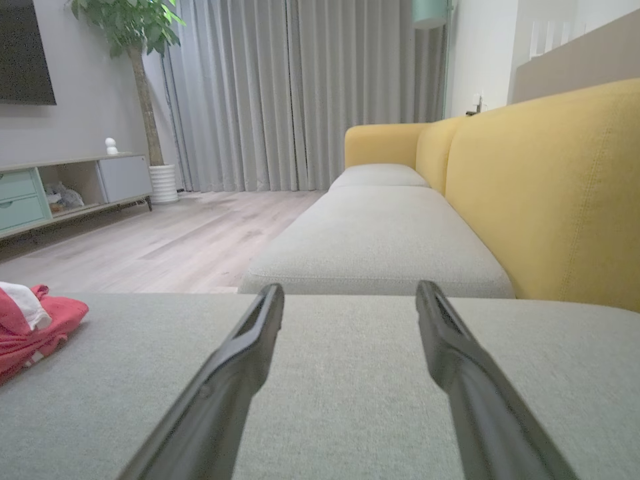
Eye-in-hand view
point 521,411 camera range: 0.06m
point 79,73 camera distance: 2.77m
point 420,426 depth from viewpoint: 0.23m
